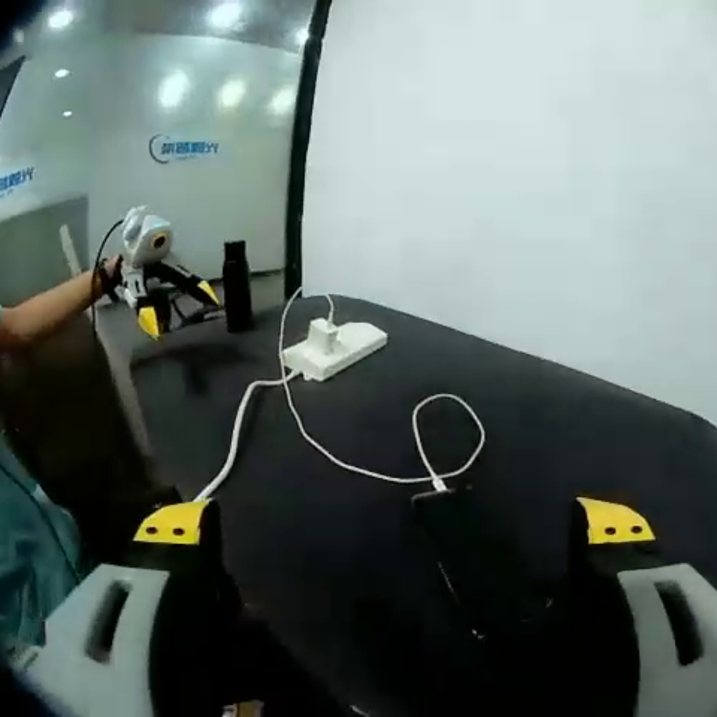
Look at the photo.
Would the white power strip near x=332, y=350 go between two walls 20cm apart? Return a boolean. True
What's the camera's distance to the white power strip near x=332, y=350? 0.535m
